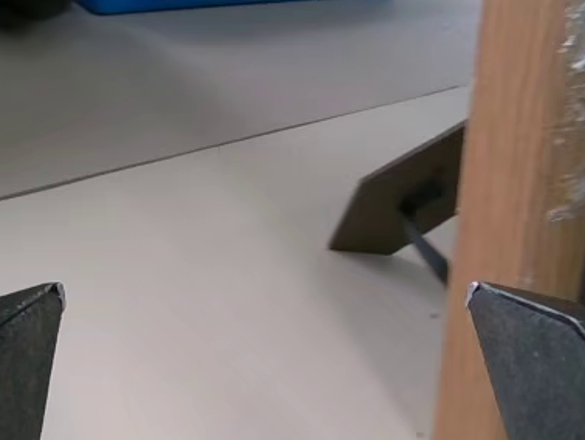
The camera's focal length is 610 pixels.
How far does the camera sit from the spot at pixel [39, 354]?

89 mm

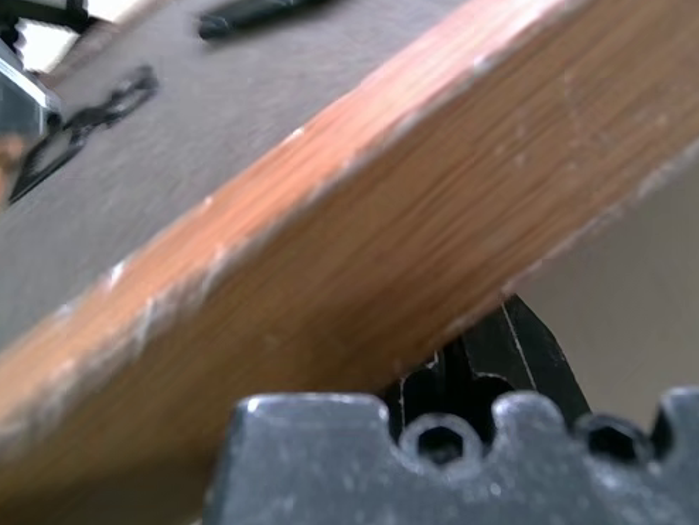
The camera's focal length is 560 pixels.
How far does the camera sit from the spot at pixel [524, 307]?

76 mm

